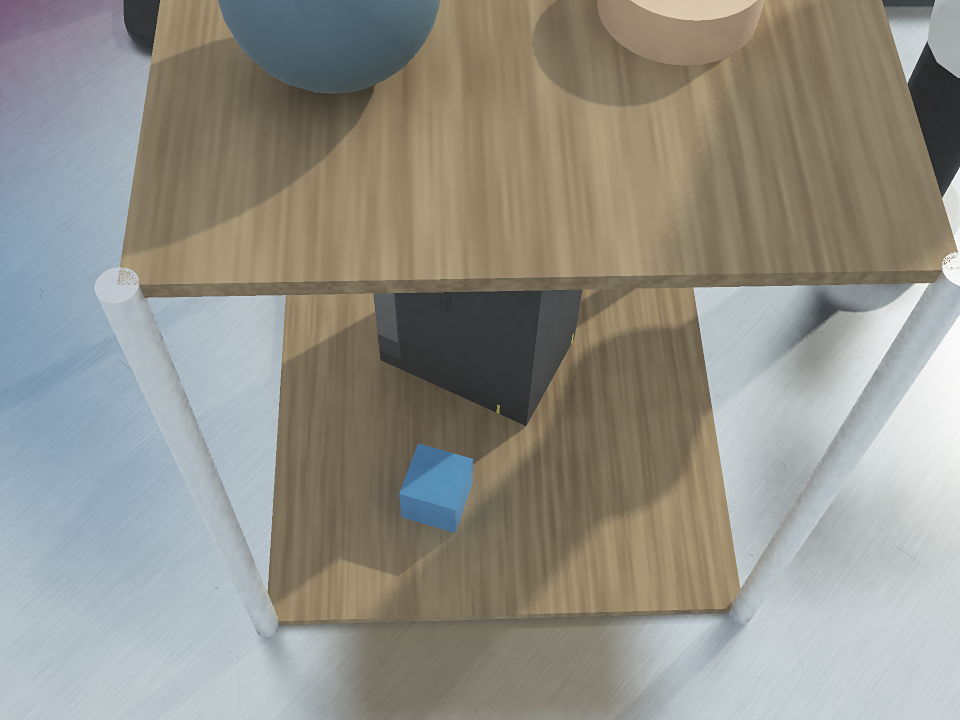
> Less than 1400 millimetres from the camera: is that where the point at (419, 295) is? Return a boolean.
true
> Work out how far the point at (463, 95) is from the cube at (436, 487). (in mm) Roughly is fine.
approximately 267 millimetres
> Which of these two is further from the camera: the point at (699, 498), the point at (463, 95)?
the point at (699, 498)
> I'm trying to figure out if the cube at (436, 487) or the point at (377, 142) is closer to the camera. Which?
the point at (377, 142)
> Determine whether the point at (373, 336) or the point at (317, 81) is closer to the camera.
the point at (317, 81)
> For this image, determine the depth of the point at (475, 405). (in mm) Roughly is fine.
approximately 645 millimetres
